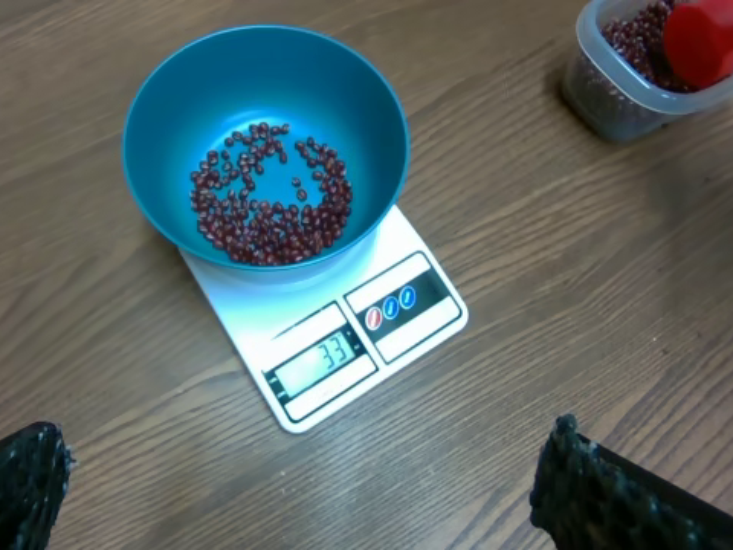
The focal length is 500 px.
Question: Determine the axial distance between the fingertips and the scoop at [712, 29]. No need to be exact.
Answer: About 319 mm along the axis.

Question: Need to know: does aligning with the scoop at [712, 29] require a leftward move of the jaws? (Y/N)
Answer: N

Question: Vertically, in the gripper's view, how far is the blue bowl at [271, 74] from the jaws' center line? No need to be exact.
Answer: 47 mm up.

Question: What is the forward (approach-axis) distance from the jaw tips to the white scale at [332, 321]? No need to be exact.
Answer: The white scale is 219 mm ahead.

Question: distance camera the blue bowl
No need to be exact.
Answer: 341 mm from the camera.

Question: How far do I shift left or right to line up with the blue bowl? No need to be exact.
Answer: About 26 mm to the left.

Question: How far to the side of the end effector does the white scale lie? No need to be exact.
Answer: Looks like 16 mm to the right.

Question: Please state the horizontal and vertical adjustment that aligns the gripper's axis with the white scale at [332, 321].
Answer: Go 16 mm to the right and 104 mm down.

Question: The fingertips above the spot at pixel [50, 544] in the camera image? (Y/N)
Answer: Y.

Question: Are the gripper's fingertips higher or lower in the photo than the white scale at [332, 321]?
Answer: In the photo, the gripper's fingertips appear lower than the white scale at [332, 321].

